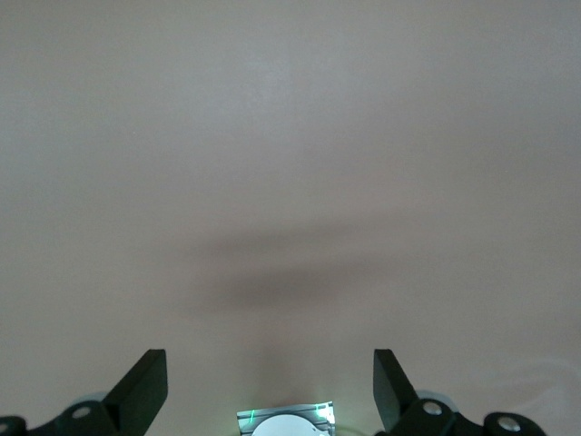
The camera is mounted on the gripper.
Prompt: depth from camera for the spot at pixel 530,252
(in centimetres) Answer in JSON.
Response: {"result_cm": 64.4}

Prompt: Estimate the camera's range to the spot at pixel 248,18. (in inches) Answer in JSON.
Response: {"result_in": 21.5}

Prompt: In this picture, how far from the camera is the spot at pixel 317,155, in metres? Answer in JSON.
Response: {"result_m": 0.597}

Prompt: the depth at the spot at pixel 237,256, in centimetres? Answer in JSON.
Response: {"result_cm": 63.2}

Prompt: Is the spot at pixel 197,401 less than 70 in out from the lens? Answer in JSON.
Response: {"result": true}

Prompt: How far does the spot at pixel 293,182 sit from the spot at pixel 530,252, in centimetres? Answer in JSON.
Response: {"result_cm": 45.7}

